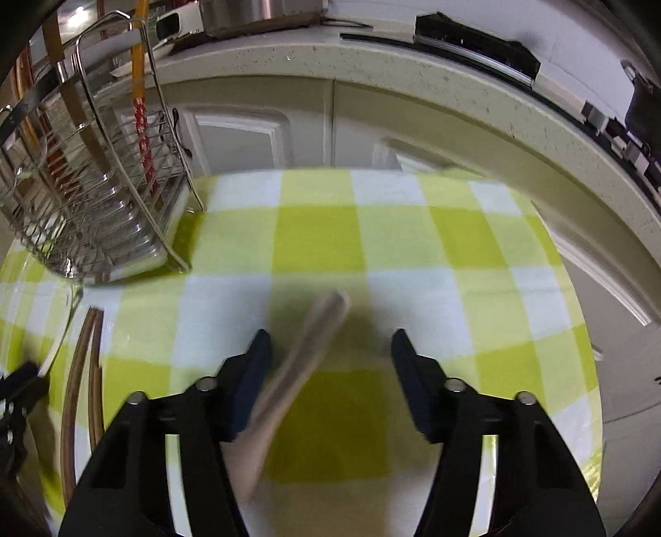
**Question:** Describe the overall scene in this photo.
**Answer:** A black two-jaw gripper reaches over a table covered with a green and white checkered cloth, with a blurry pale utensil-like object between its jaws. A metal wire basket holding utensils stands at the upper left. Behind the table are a curved-looking speckled counter, pale cabinets and a black stove.

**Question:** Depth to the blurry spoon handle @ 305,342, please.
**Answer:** Roughly 0.126 meters

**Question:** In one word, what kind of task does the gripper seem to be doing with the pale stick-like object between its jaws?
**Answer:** Grasping

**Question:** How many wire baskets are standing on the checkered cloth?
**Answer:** There is one wire basket on the cloth.

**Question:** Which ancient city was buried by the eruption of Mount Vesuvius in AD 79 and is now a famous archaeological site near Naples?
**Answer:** The city was Pompeii.

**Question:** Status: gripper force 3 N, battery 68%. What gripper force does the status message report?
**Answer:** The reported gripper force is 3 N.

